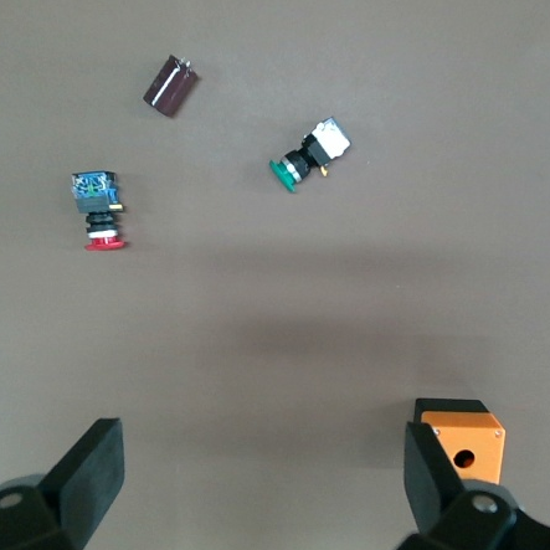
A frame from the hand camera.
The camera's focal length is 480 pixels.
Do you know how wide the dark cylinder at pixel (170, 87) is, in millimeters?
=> 32 mm
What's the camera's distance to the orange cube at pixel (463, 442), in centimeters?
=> 48.8 cm
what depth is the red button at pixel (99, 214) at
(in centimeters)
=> 48.5 cm
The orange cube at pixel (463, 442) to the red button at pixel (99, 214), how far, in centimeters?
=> 43.7 cm
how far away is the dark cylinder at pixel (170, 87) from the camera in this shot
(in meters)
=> 0.461 m
